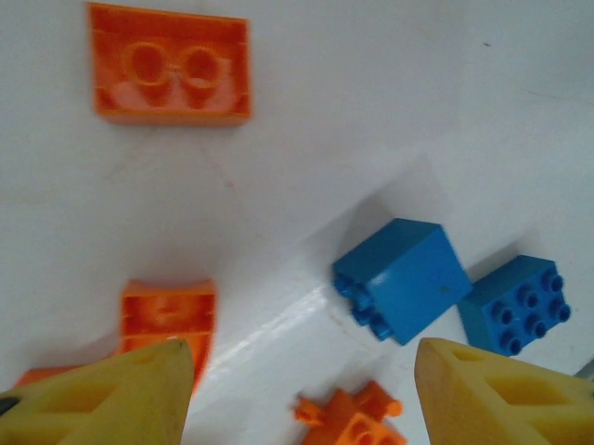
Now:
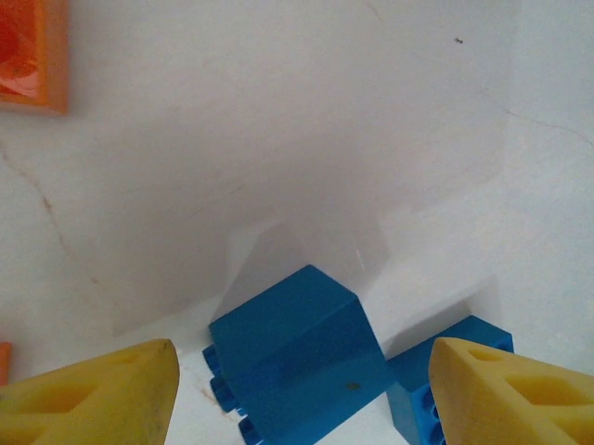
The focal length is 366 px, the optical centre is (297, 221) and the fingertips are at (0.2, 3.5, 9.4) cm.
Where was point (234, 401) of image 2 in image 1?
[370, 297]
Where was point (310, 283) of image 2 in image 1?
[401, 226]
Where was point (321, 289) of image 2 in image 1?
[412, 228]
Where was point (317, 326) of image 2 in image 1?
[417, 247]
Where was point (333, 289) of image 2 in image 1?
[421, 226]
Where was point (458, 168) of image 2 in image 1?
[495, 141]
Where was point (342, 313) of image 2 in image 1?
[432, 238]
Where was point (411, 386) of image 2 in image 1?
[480, 302]
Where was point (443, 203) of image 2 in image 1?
[486, 169]
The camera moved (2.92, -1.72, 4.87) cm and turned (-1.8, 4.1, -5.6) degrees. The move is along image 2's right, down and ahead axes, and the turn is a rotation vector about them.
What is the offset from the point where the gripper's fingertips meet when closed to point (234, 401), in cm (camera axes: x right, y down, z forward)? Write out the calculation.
Match in image 1: (370, 297)
Lens distortion: small
With the camera's turn undone = (370, 297) rotated by (1.8, -4.1, 5.6) degrees = (336, 290)
Parallax in y = 290 - 401 = -111 px
Pixels from centre = 290 - 221 = 69 px
Depth = (focal length * move down - pixels from centre * move ahead) / parallax = (366 * (-1.72) - 69 * 4.87) / (-111) = (-629.52 - 336.03) / (-111) = -965.55 / (-111) = 8.7 cm
Right of the camera = (x - centre x) * depth / focal length = (234 - 297) * 8.7 / 366 = -1.5 cm
Down from the camera = (y - centre y) * depth / focal length = (401 - 221) * 8.7 / 366 = 4.3 cm
Offset = (right, down, depth) - fingertips = (-1.5, 4.3, 8.7) - (0.2, 3.5, 9.4) = (-1.7, 0.8, -0.7) cm
Between the fingers? yes
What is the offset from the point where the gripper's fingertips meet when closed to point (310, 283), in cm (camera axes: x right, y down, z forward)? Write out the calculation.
Match in image 1: (401, 226)
Lens distortion: small
With the camera's turn undone = (401, 226) rotated by (1.8, -4.1, 5.6) degrees = (373, 223)
Parallax in x = 373 - 310 = 63 px
Pixels from centre = 373 - 297 = 76 px
Depth = (focal length * move right - pixels from centre * move ahead) / parallax = (366 * 2.92 - 76 * 4.87) / 63 = (1068.72 - 370.12) / 63 = 698.6 / 63 = 11.1 cm
Right of the camera = (x - centre x) * depth / focal length = (310 - 297) * 11.1 / 366 = 0.4 cm
Down from the camera = (y - centre y) * depth / focal length = (283 - 221) * 11.1 / 366 = 1.9 cm
Offset = (right, down, depth) - fingertips = (0.4, 1.9, 11.1) - (0.2, 3.5, 9.4) = (0.2, -1.6, 1.7) cm
Between the fingers? no
